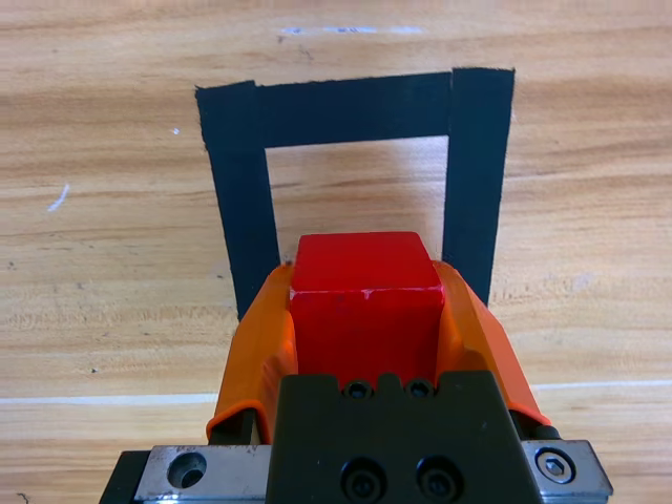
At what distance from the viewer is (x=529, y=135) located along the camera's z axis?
138mm

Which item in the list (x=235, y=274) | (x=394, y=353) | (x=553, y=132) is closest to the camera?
(x=394, y=353)

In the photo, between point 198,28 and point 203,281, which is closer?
point 198,28

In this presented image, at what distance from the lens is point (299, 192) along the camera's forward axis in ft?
0.49

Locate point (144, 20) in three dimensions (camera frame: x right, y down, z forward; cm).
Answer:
(-5.9, -7.2, 12.6)

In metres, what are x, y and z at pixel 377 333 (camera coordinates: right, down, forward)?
(0.011, 0.021, 0.109)

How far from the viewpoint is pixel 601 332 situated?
6.73 inches

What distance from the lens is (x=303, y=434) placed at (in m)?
0.07

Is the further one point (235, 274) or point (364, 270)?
point (235, 274)

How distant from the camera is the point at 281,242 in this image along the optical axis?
0.514 feet

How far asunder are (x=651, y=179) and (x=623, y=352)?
0.08 meters

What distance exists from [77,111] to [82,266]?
0.06 m

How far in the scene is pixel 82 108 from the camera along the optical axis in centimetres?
13.7

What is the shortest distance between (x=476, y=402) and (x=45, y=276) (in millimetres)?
171

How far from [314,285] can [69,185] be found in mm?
105

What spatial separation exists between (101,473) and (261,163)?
0.626 feet

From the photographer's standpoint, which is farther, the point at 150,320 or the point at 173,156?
the point at 150,320

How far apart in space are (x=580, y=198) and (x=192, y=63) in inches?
5.52

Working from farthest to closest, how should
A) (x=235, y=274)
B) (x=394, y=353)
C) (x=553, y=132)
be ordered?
(x=235, y=274) → (x=553, y=132) → (x=394, y=353)

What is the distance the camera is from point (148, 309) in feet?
0.56

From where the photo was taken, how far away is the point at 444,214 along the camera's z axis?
0.15 metres

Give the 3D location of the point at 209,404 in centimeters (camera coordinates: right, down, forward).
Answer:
(-5.9, 7.0, 19.3)

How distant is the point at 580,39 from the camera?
0.12 m
